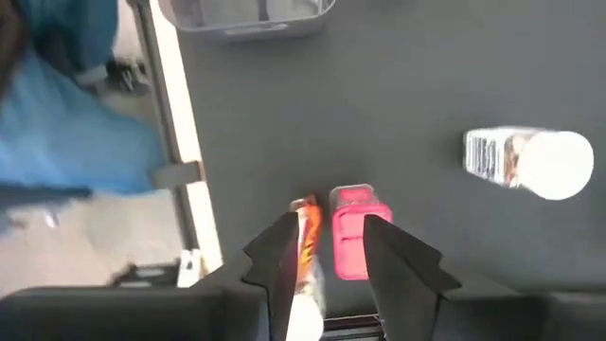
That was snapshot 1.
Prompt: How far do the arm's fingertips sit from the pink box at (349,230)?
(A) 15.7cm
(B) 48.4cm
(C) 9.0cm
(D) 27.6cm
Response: (A) 15.7cm

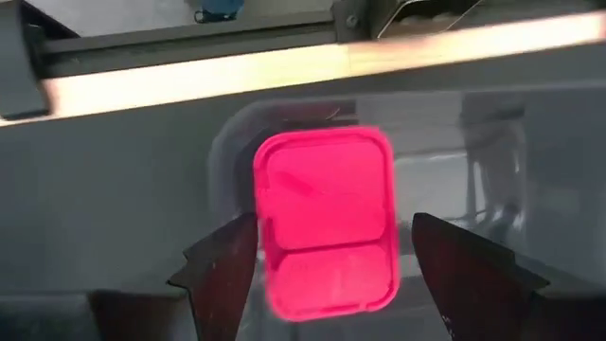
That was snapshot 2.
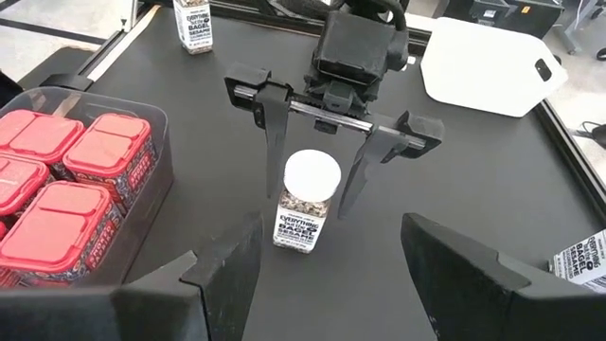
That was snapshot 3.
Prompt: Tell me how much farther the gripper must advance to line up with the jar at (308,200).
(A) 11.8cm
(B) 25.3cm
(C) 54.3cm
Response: (A) 11.8cm

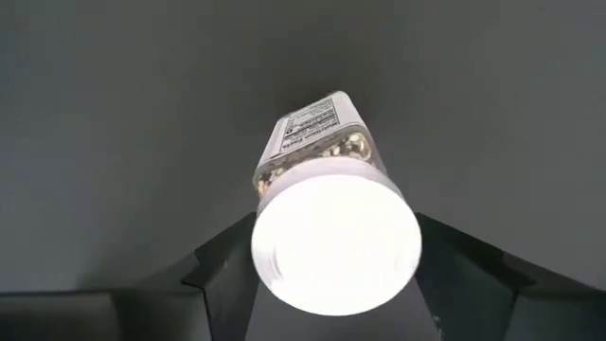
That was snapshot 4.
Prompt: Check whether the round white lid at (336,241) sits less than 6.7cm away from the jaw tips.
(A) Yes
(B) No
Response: (A) Yes

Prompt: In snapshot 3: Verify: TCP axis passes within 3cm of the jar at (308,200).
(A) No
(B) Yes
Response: (A) No

